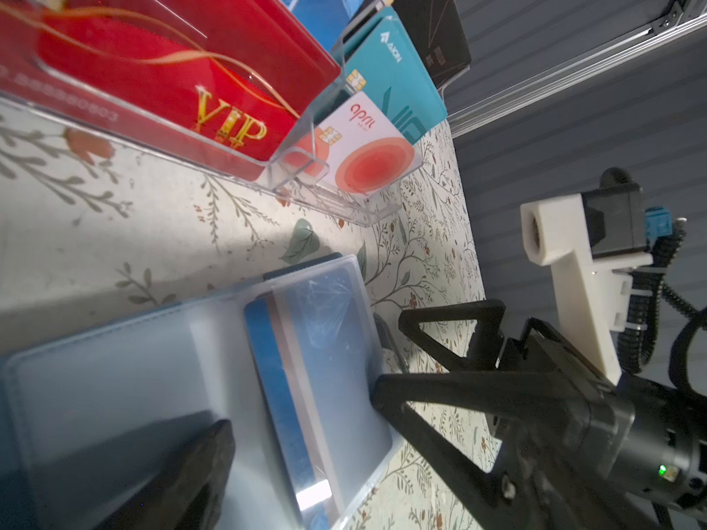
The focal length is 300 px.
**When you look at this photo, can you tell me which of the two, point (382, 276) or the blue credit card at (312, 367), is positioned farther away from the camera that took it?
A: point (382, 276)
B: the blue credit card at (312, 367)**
A: point (382, 276)

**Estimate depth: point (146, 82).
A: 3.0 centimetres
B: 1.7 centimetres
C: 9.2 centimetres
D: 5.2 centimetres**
C: 9.2 centimetres

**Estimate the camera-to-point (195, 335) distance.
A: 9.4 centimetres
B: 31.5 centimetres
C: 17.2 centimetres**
A: 9.4 centimetres

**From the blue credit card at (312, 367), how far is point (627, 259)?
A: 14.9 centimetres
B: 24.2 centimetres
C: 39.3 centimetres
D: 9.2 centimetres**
A: 14.9 centimetres

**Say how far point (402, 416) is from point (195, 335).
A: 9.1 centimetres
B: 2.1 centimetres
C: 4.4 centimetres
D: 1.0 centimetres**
A: 9.1 centimetres

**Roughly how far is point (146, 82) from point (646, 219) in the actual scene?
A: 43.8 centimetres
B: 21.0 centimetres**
B: 21.0 centimetres

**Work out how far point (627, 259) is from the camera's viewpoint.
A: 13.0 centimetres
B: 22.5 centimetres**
A: 13.0 centimetres

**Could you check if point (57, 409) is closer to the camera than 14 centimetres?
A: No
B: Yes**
B: Yes

